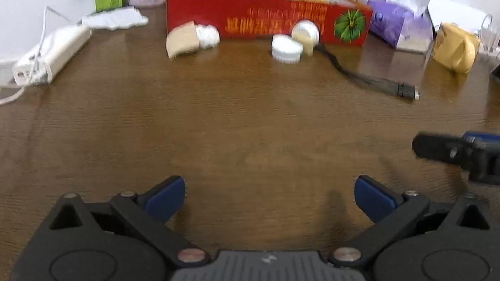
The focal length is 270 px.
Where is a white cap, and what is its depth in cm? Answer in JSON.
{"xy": [285, 50], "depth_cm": 33.4}
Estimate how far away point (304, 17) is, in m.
0.382
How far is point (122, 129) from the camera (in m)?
0.200
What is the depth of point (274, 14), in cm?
37.1
